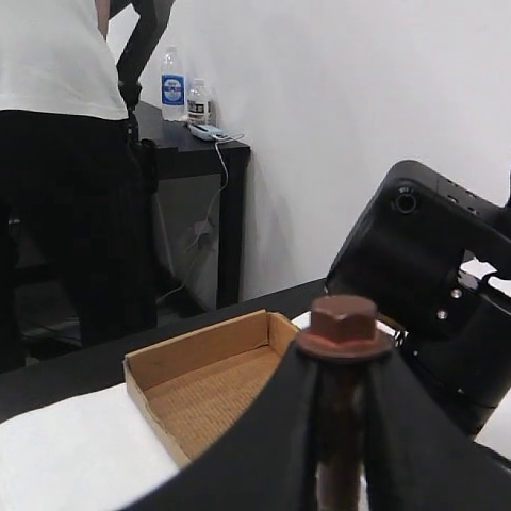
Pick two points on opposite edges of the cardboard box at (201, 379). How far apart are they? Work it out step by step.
Physical size: about 16.7 cm
Opposite edges: (144, 418), (288, 321)
Size in pixels = sqrt((288 - 144)^2 + (418 - 321)^2) = 174 px
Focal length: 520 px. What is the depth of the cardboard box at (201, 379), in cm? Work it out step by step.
Depth = focal length * physical size / size in pixels = 520 * 16.7 / 174 = 49.9 cm
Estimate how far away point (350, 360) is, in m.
0.10
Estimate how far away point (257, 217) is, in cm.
156.5
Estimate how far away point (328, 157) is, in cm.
120.1
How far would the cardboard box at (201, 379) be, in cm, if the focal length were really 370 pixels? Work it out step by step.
Depth = focal length * physical size / size in pixels = 370 * 16.7 / 174 = 35.5 cm
